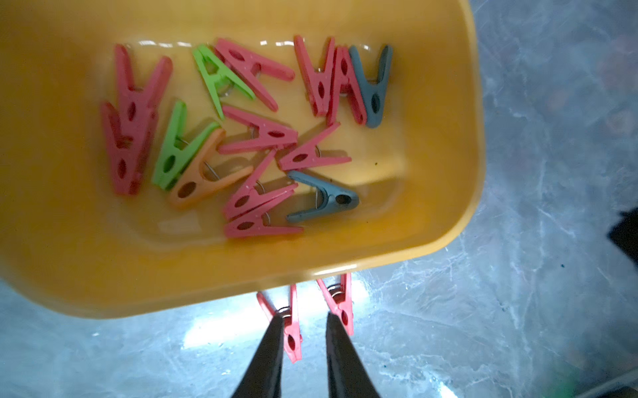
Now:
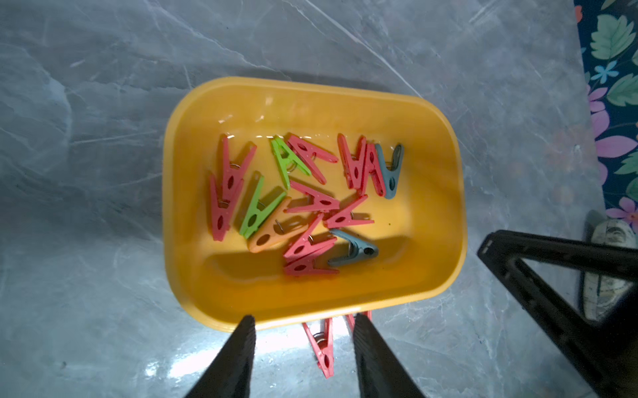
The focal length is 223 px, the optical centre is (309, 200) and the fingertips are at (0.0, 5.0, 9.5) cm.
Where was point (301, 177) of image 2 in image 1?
[243, 102]
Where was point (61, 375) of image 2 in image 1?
out of view
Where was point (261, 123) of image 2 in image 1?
[174, 24]
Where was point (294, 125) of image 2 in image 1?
[224, 26]
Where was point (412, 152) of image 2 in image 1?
[405, 55]
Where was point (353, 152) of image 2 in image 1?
[317, 61]
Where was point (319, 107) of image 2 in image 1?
out of view
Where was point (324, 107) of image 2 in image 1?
out of view
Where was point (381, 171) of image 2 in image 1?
[359, 86]
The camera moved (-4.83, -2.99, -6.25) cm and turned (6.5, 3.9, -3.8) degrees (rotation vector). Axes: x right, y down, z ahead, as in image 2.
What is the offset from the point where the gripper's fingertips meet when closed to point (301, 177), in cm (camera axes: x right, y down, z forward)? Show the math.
In image 1: (243, 102)
Lens distortion: small
Without the rotation = (243, 102) rotated by (-6.5, -3.9, 3.8) degrees = (235, 125)
Disparity in x = 235 - 301 = -66 px
Pixels from centre = 235 - 309 = -74 px
Depth = (focal length · move right - pixels from centre · move ahead) / disparity = (223 · (-4.83) - (-74) · (-6.25)) / (-66) = (-1077.09 - 462.5) / (-66) = -1539.59 / (-66) = 23.3 cm
Right of the camera = (x - centre x) · depth / focal length = (301 - 309) · 23.3 / 223 = -0.8 cm
Down from the camera = (y - centre y) · depth / focal length = (177 - 200) · 23.3 / 223 = -2.4 cm
From the fingertips = (right, down, depth) - fingertips = (-0.8, -2.4, 23.3) - (0.0, 5.0, 9.5) = (-0.8, -7.4, 13.8) cm
Between the fingers? no
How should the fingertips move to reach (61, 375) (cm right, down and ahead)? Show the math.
In image 1: out of view, so can't triangulate
Depth ≈ 16.9 cm
Right of the camera ≈ -18.8 cm
Down from the camera ≈ 12.6 cm
From the fingertips = (right, down, depth) - fingertips = (-18.8, 12.6, 16.9) - (0.0, 5.0, 9.5) = (-18.8, 7.6, 7.4) cm
Between the fingers? no
